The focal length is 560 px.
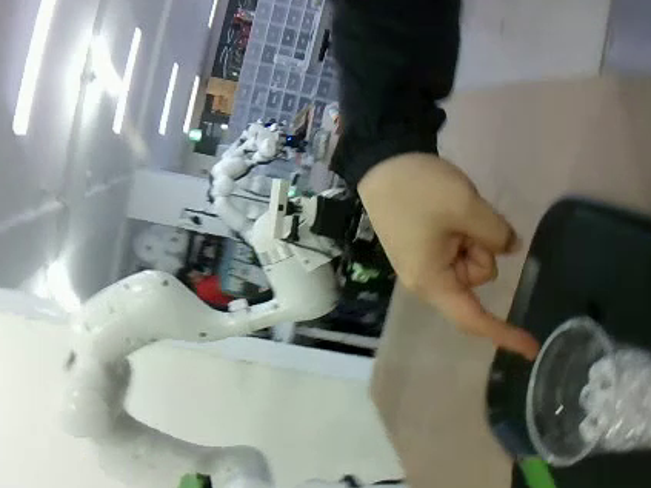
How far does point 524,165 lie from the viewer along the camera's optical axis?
2.380ft

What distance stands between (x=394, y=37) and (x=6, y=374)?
105.9 centimetres

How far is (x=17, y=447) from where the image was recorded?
3.385ft

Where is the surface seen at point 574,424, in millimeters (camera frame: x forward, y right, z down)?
(338, 169, 117)

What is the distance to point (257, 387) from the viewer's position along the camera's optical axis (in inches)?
40.80

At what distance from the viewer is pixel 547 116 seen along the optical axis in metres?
0.689

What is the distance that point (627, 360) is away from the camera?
325 mm

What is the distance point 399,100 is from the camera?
1.339ft

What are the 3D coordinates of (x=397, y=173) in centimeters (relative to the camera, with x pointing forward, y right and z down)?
(38.6, 5.0, -5.0)

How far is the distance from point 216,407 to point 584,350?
2.682 ft

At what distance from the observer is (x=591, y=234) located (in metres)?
0.518

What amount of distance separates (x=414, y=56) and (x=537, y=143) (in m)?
0.362

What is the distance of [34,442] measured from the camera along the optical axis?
103.5cm

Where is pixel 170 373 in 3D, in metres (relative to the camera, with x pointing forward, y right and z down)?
(1.020, -0.297, 0.243)

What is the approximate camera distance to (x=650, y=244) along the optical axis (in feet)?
1.412
